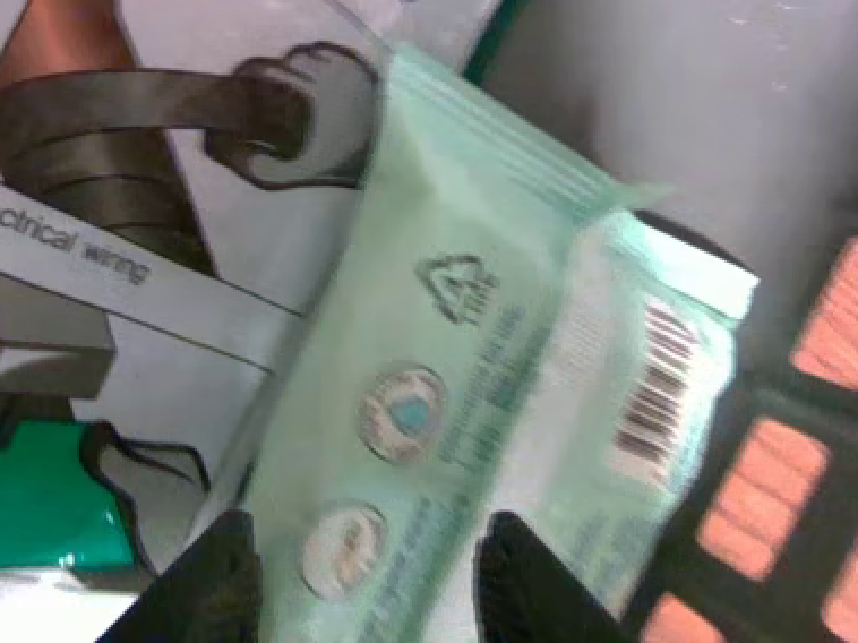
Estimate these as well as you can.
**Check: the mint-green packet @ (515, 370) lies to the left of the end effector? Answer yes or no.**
No.

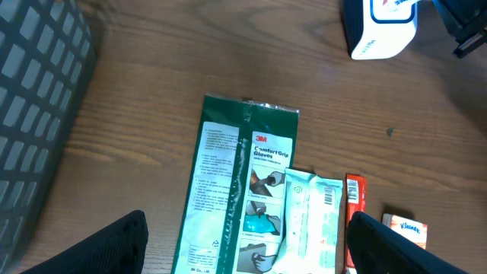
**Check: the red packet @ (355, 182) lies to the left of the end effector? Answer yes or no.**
No.

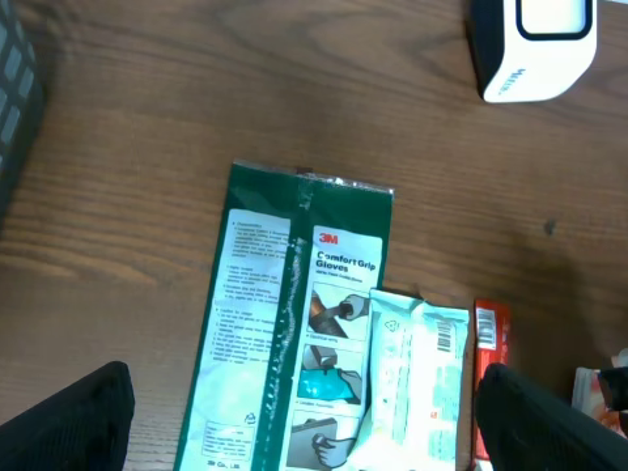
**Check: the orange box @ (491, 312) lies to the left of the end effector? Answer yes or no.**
No.

